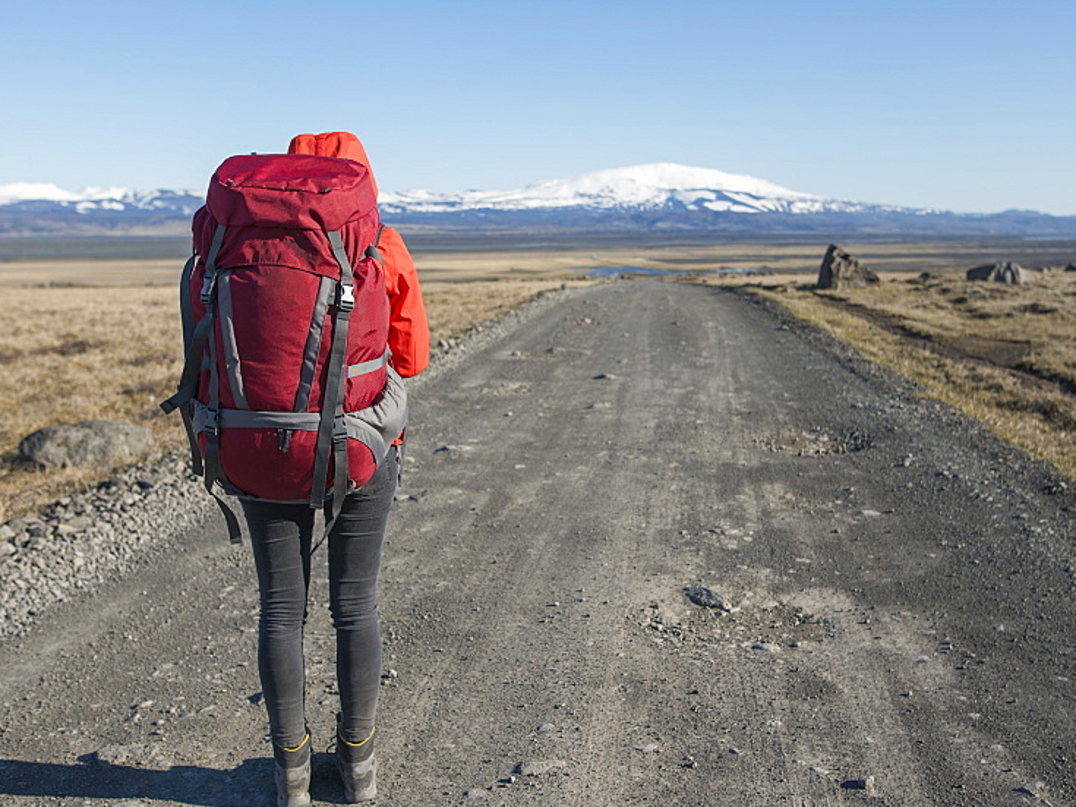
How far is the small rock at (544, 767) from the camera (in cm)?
351.8
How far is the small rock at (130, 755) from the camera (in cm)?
356.1
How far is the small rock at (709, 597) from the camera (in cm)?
521.1
